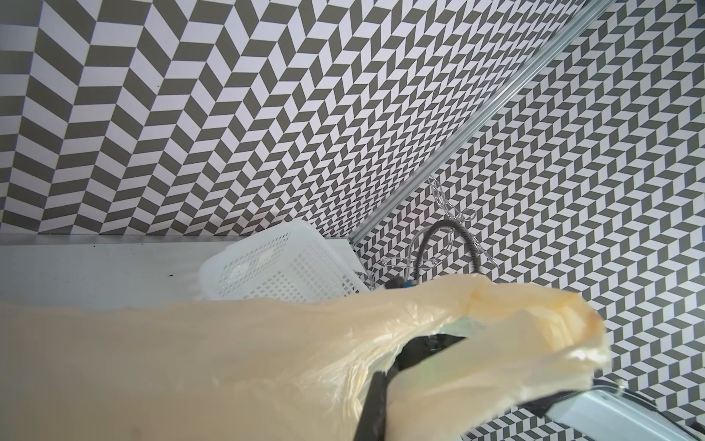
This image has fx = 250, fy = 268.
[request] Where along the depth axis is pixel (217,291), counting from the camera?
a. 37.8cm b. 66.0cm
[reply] a
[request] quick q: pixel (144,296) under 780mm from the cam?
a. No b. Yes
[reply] b
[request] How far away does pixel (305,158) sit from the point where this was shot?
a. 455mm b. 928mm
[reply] a
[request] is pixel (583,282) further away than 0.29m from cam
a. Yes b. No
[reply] a
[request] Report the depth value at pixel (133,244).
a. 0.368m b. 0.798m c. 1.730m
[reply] a
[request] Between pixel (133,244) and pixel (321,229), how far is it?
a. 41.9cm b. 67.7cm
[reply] a
